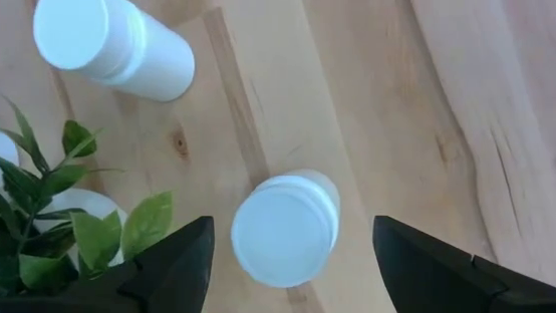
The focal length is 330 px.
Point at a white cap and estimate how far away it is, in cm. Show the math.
Position in the image: (83, 35)
Opposite edges: (34, 38), (132, 38)
Span in pixels = 132 − 34 = 98 px
Real span ≈ 3.8 cm
Distance = focal length × real span / span in pixels = 330 × 3.8 / 98 = 12.8 cm
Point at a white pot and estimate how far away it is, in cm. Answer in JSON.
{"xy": [87, 200], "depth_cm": 20.3}
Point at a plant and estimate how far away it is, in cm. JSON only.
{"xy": [12, 261], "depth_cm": 11.6}
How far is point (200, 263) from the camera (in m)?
0.089
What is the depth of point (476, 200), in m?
0.162
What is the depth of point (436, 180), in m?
0.165
